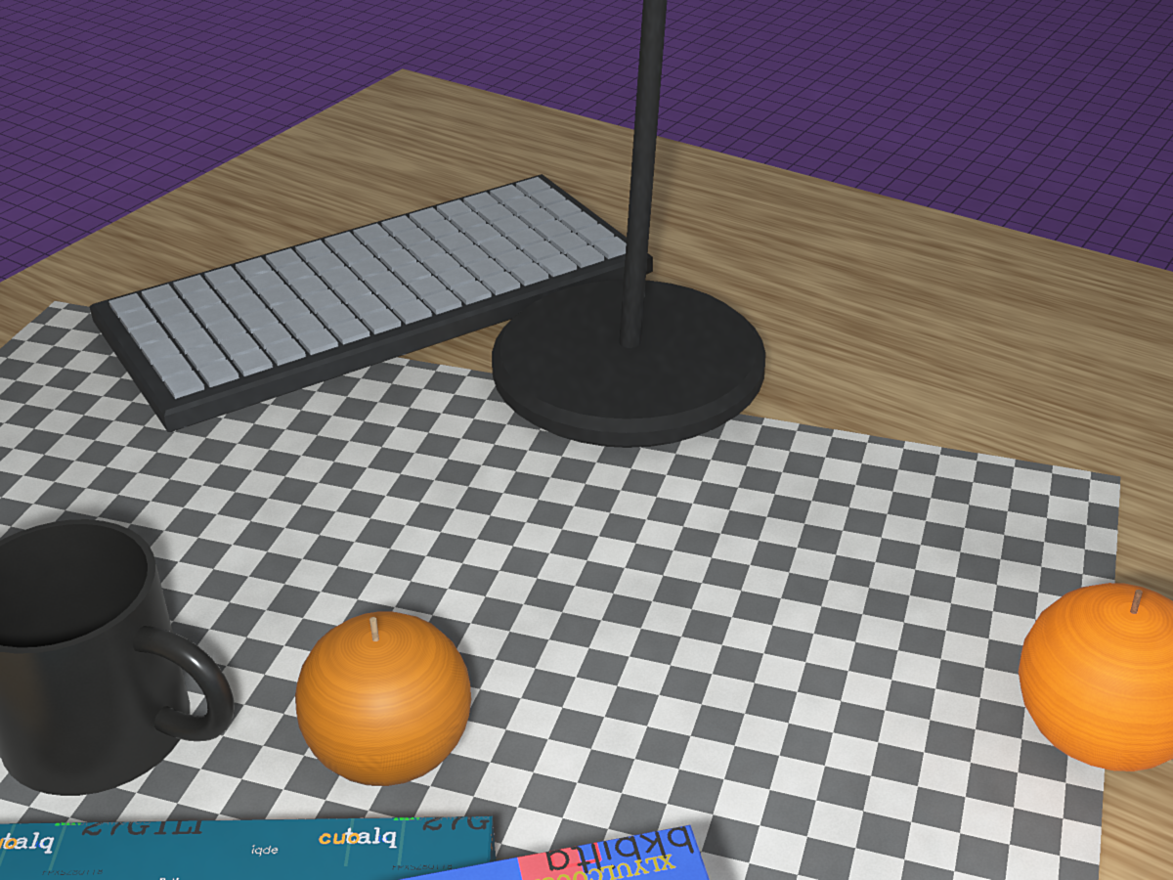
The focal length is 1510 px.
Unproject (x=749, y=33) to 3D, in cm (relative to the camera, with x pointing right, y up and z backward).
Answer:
(34.2, 85.4, -317.7)

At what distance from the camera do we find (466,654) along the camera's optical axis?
25.56 inches

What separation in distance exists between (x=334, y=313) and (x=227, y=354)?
6.5 cm

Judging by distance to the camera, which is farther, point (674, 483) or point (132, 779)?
point (674, 483)

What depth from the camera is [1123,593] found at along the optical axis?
1.892 feet

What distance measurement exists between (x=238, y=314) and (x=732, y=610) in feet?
1.139

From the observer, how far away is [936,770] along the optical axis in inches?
23.34

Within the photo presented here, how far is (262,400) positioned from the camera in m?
0.803

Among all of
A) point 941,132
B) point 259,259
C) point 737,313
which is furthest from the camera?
point 941,132

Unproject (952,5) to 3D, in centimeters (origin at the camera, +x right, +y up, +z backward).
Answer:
(79.6, 94.5, -328.8)

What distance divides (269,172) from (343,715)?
0.570m

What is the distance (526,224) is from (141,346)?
24.7 cm

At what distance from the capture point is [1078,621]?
0.569 metres

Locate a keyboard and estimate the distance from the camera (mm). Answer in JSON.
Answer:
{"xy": [354, 298], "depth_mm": 859}

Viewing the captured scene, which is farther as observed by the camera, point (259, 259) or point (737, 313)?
point (259, 259)

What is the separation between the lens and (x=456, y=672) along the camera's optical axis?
576 mm

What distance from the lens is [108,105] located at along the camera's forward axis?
294.0cm

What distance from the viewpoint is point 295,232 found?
96.3 centimetres
